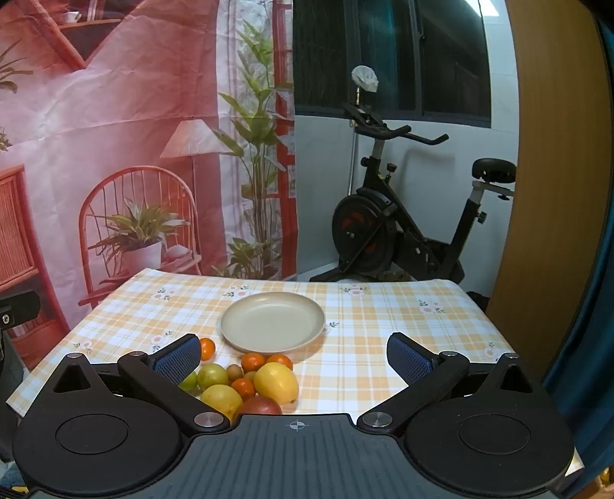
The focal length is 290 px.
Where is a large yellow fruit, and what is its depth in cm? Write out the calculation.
Location: (276, 382)
Opposite edges: (256, 372), (298, 392)
Apparent span = sqrt((298 - 256)^2 + (392 - 372)^2) = 47 px
Physical span: about 6.2 cm
Distance from the camera = focal length * physical span / apparent span = 290 * 6.2 / 47 = 38.3 cm
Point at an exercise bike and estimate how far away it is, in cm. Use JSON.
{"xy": [376, 234], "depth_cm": 148.2}
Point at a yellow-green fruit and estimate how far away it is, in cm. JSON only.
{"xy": [212, 375], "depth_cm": 37.0}
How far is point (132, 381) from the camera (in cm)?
7.1
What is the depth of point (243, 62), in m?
0.841
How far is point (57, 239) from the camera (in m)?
0.587
